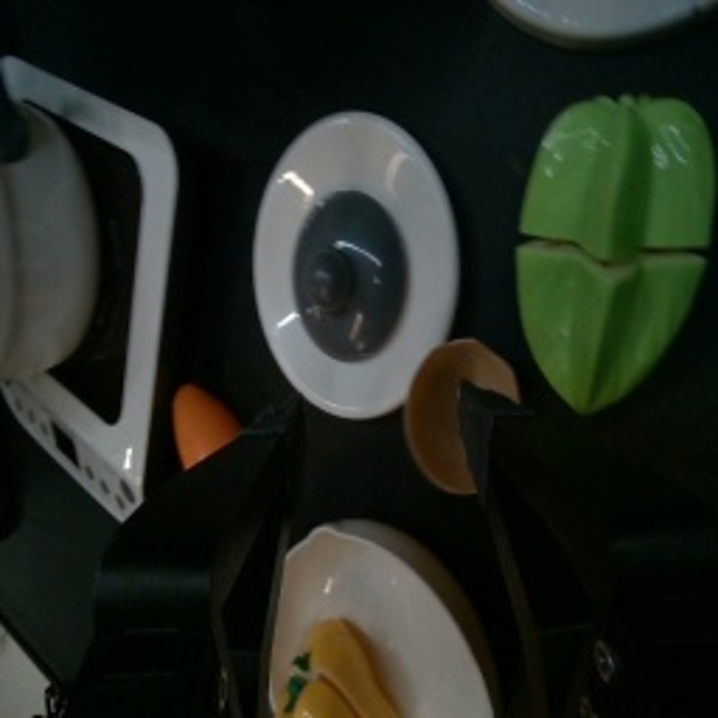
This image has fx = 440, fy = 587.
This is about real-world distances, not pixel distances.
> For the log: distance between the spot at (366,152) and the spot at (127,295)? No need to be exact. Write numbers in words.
One hundred thirty-six millimetres.
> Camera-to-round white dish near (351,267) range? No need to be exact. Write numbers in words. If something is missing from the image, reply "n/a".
One hundred eighty-four millimetres.
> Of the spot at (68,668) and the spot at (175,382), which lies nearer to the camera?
The spot at (175,382).
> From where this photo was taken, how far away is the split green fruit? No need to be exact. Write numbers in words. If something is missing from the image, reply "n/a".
One hundred thirty-two millimetres.
